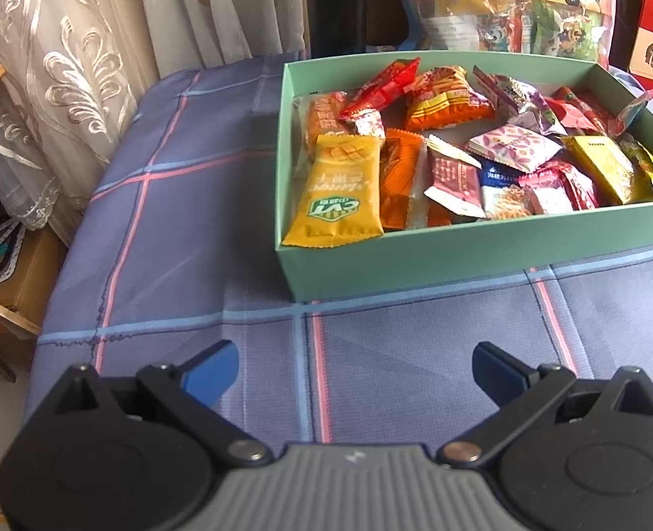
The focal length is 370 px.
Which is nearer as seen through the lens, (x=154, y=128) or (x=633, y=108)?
(x=633, y=108)

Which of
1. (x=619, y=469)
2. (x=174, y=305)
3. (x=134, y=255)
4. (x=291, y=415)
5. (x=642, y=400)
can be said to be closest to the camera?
(x=619, y=469)

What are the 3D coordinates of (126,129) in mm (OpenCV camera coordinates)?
(-315, -208, 483)

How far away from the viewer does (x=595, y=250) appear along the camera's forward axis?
8.57 inches

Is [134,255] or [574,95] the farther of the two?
[574,95]

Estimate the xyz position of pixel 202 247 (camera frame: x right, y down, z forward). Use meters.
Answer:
(-0.096, -0.014, 0.274)

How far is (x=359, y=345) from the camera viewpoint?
21.6cm

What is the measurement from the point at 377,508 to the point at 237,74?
1.722ft

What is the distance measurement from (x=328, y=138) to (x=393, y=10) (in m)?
0.31

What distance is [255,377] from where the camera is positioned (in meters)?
0.21

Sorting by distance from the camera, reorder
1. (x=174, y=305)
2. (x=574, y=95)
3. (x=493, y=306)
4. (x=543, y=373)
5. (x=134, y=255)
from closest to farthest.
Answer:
(x=543, y=373)
(x=493, y=306)
(x=174, y=305)
(x=134, y=255)
(x=574, y=95)

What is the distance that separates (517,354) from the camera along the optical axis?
0.20 meters

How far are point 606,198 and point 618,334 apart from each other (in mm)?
122

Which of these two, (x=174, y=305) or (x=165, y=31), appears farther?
(x=165, y=31)

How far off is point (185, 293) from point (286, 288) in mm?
75

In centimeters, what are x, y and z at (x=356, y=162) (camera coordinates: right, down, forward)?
(1.9, -6.9, 23.9)

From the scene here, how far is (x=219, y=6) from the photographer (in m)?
0.40

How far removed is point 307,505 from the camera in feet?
0.16

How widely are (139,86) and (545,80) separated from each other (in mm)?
576

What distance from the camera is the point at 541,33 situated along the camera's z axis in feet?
1.16

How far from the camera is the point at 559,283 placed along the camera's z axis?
0.723ft

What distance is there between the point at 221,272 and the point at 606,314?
27.7 cm

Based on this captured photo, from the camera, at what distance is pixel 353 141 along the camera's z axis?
0.26 m
